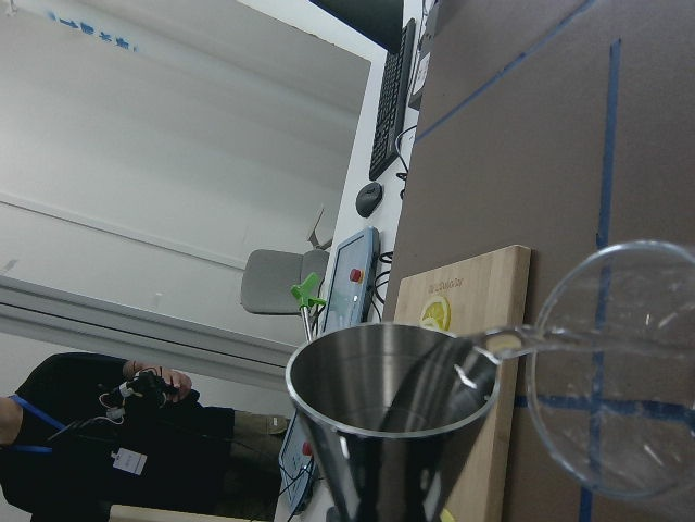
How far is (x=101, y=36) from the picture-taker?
7.406ft

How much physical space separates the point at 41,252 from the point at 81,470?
1.212 meters

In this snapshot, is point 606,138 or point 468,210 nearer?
point 606,138

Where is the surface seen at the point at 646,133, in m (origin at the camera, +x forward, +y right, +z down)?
(0.389, 0.231, -0.101)

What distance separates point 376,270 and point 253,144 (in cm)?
188.7

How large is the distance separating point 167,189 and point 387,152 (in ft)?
5.477

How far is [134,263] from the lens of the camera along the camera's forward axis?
95.59 inches

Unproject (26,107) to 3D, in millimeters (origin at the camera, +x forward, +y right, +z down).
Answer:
(2382, -1523, -743)

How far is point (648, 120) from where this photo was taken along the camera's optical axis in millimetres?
390

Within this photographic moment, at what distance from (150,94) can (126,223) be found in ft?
2.284

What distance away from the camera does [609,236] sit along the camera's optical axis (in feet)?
1.294

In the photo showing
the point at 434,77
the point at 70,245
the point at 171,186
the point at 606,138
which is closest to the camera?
the point at 606,138

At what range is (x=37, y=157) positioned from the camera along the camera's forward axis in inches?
92.95

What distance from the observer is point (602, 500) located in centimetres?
33.9

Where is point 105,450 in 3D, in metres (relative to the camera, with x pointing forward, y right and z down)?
(1.506, -0.723, 0.558)

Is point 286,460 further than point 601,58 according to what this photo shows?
Yes

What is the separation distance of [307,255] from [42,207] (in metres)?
1.242

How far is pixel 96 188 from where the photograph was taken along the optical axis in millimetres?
2425

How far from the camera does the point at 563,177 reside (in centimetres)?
46.5

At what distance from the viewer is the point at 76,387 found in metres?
1.564

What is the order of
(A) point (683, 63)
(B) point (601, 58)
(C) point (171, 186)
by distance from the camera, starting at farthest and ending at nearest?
(C) point (171, 186)
(B) point (601, 58)
(A) point (683, 63)

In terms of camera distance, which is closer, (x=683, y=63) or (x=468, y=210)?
(x=683, y=63)

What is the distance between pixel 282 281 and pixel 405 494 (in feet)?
6.574
